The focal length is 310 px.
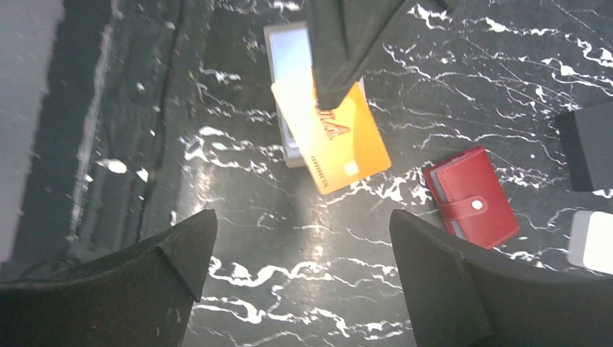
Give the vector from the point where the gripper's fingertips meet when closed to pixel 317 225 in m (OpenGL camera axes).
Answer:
(0.020, -0.037, -0.206)

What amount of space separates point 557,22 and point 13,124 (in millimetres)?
651

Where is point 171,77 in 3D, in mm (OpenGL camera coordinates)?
(-151, 111, -349)

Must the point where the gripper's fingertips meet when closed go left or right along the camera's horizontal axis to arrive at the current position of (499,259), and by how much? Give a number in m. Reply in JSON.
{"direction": "right", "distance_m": 0.060}

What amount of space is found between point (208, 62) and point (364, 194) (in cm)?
23.1

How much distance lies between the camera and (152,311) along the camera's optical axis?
8.7 cm

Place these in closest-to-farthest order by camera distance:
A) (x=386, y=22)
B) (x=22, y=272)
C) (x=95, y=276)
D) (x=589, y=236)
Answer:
(x=95, y=276) → (x=386, y=22) → (x=22, y=272) → (x=589, y=236)

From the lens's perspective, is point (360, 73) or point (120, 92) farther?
point (120, 92)

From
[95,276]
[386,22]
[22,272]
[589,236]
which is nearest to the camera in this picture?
[95,276]

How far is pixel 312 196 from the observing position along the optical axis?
356 mm

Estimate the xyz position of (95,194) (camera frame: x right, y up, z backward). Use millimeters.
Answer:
(-227, -19, -333)

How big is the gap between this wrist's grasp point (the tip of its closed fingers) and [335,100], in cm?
9.3

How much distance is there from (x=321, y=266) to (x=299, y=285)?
0.03 m

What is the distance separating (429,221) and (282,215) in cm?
17.4

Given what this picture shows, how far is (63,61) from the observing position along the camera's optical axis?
0.33 meters

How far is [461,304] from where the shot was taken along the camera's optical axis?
0.270ft

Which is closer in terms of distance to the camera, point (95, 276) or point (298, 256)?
point (95, 276)

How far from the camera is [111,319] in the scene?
0.227ft

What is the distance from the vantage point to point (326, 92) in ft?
0.67

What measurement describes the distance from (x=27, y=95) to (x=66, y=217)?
0.14 m

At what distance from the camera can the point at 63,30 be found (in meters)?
0.34

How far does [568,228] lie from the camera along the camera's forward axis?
0.39m

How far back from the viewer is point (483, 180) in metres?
0.35

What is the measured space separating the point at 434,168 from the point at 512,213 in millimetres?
104

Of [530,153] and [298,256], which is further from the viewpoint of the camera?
[530,153]

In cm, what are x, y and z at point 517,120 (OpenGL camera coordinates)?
(26.3, 7.0, -38.7)

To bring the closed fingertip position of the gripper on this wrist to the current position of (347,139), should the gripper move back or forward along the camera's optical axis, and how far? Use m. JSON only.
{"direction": "forward", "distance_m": 0.070}
